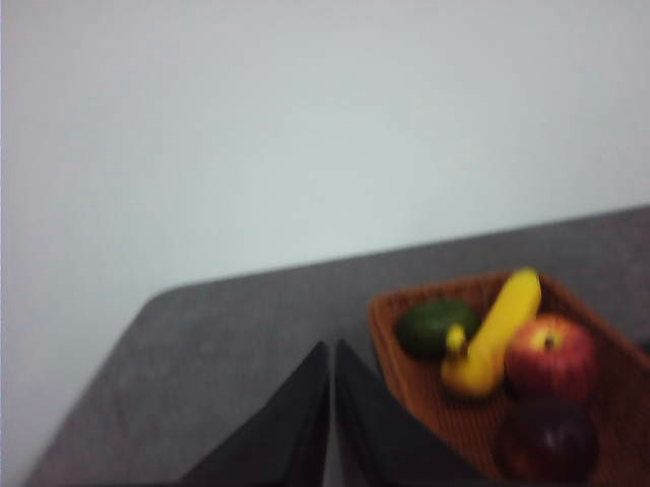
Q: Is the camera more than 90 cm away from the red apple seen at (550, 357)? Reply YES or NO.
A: NO
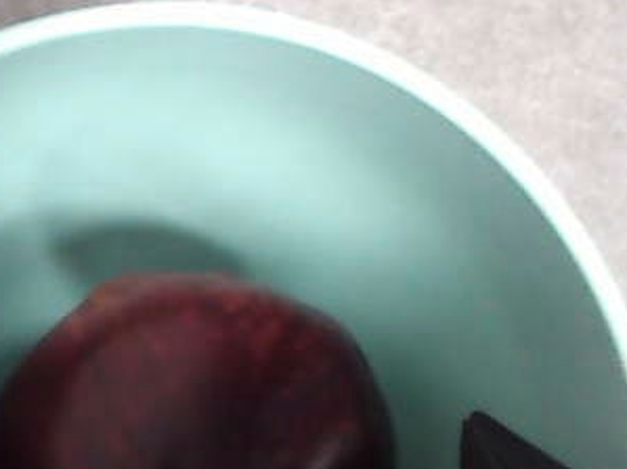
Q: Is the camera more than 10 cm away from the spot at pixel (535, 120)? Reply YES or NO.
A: YES
